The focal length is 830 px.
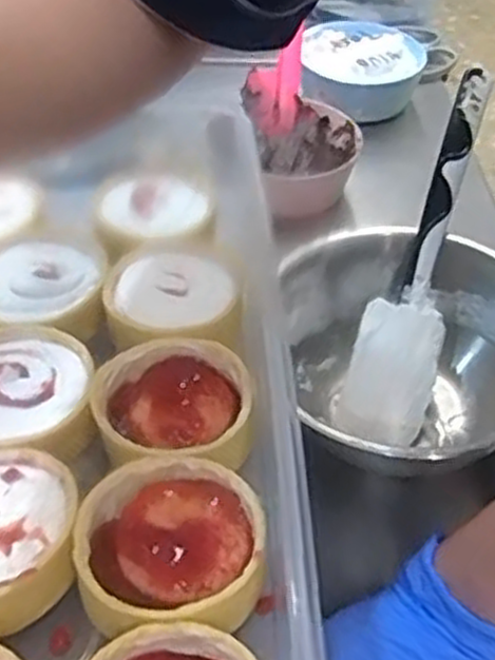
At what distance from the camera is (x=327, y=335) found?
1.665 feet

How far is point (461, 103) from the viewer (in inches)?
19.53

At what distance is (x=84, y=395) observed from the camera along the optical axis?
361 millimetres

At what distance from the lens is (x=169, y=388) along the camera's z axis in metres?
0.38

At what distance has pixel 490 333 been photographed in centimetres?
48.5

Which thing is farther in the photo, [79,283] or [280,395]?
[79,283]

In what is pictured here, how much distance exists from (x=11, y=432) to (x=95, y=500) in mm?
55

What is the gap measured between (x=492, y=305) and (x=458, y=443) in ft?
0.28

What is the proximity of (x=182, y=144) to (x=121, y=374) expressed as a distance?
0.491ft

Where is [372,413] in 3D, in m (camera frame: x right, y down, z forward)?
(0.069, 0.046, 0.460)

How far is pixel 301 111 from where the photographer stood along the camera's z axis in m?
0.64

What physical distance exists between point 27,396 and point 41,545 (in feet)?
0.25

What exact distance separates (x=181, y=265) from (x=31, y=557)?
162 mm

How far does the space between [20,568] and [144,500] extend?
0.05 m

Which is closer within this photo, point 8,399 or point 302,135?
point 8,399

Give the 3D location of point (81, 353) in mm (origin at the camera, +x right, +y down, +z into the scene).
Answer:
(-74, 10, 380)

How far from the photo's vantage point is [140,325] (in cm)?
39.1

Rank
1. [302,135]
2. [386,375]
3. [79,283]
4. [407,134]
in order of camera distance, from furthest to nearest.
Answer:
[407,134] > [302,135] > [386,375] > [79,283]

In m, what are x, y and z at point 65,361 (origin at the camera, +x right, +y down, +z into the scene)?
(-0.080, 0.013, 0.376)

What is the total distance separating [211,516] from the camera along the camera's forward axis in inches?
12.78

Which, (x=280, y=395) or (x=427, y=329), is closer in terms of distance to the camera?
(x=280, y=395)

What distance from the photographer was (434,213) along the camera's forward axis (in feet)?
1.60

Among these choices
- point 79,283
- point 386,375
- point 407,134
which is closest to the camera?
point 79,283
